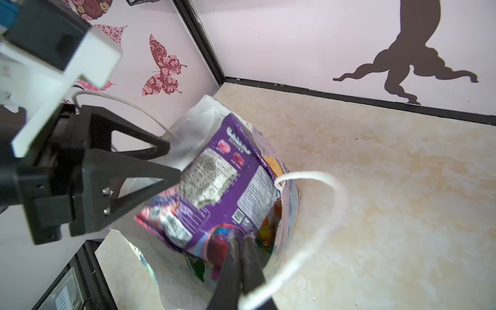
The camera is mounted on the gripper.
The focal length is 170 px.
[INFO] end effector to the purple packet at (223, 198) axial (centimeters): 9.0
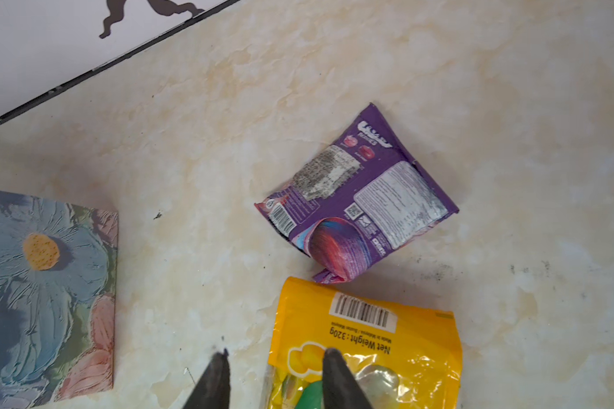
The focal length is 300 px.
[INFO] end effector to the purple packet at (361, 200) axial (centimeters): 16.9
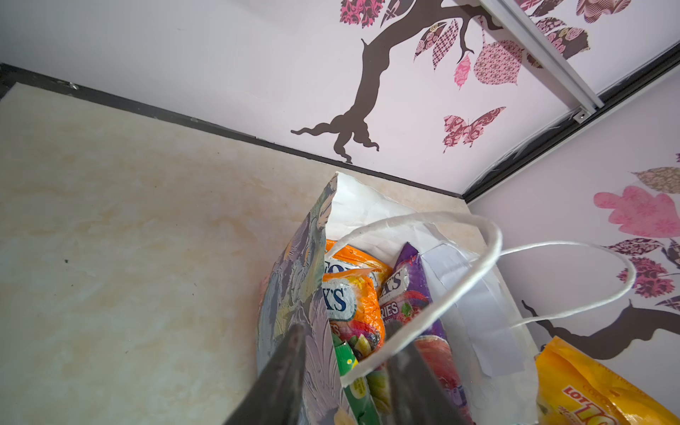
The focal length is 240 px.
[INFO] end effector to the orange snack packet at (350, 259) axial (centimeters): 17.7
